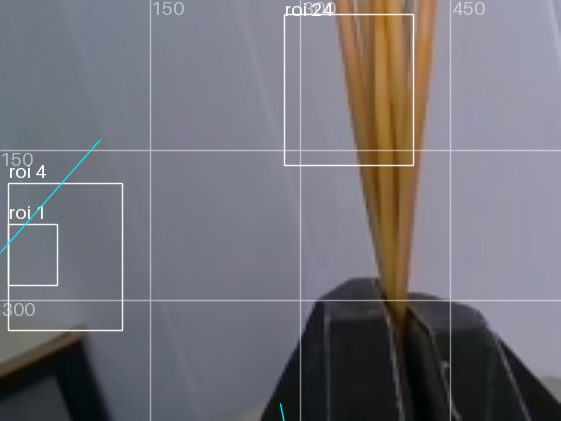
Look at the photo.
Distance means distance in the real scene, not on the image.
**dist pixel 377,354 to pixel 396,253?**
Approximately 0.017 m.

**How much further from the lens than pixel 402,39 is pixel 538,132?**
Approximately 0.603 m.

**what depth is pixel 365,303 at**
Approximately 0.082 m.

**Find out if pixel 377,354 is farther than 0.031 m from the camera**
Yes.

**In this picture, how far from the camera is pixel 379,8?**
Approximately 0.089 m.

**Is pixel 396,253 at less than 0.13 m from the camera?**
Yes.

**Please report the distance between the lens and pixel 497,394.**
Approximately 0.068 m.

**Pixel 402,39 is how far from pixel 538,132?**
Approximately 0.644 m.

